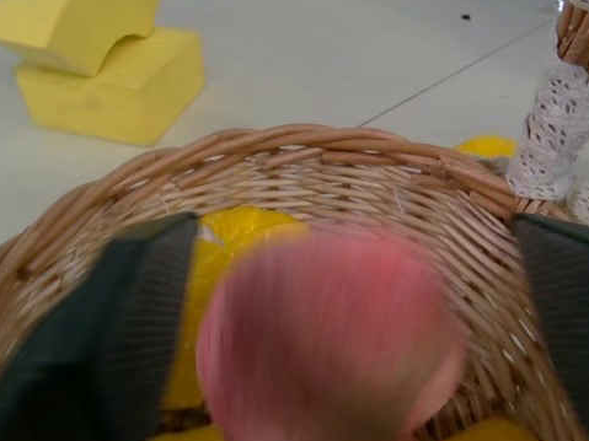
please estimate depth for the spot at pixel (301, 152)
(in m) ~0.21 metres
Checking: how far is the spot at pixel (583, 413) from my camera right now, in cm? ~8 centimetres
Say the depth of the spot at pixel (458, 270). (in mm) ~196 millimetres
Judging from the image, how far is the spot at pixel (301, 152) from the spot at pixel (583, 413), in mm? ~152 millimetres
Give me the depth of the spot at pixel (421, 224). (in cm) ~20 centimetres
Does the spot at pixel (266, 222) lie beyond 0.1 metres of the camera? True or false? true
